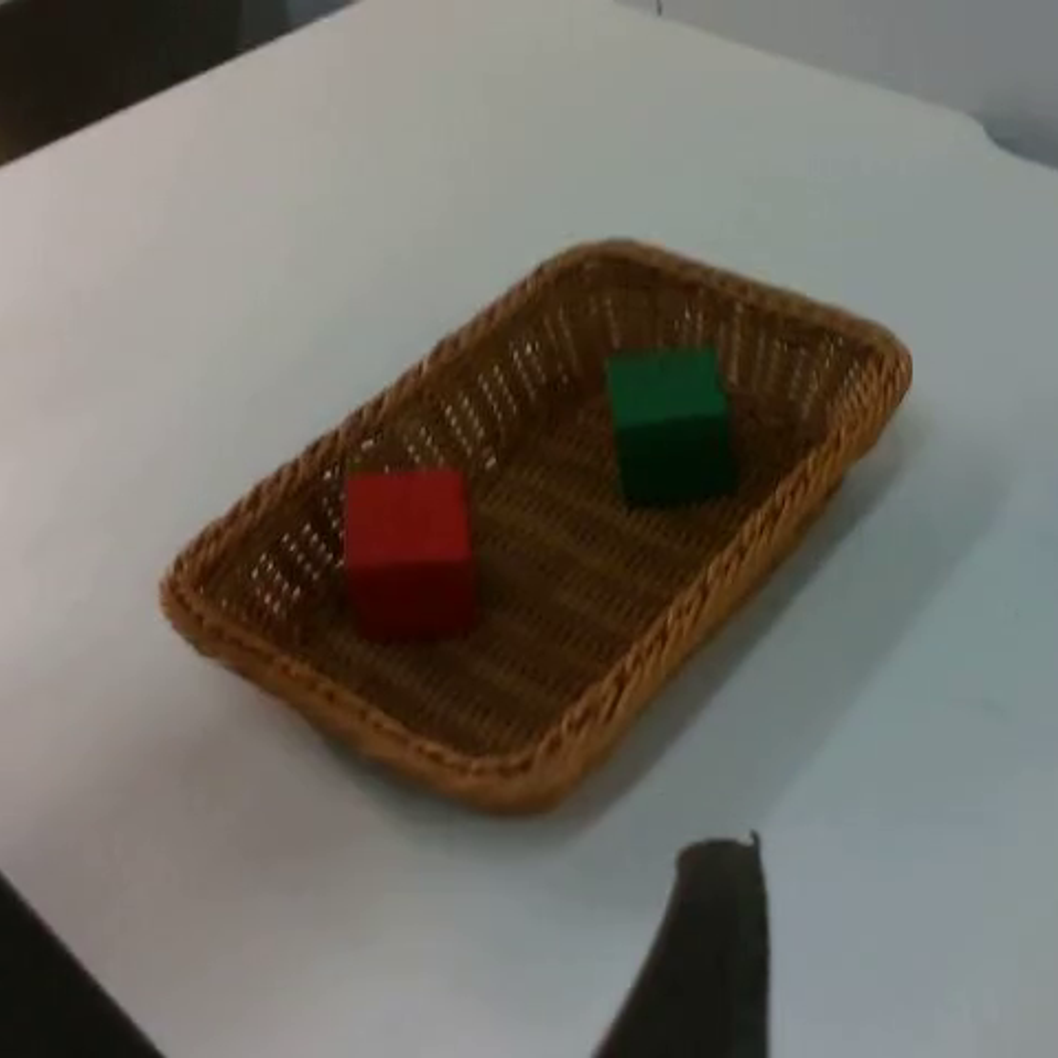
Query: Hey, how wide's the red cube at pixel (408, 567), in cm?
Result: About 4.9 cm.
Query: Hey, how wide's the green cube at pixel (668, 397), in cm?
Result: About 4.8 cm.
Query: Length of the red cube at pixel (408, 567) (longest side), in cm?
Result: About 6.9 cm.
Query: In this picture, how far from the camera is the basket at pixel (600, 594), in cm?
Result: About 56.9 cm.
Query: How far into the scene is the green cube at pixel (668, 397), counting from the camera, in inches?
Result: About 22.7 in.
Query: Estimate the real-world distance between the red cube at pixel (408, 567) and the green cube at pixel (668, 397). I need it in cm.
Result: About 13.6 cm.
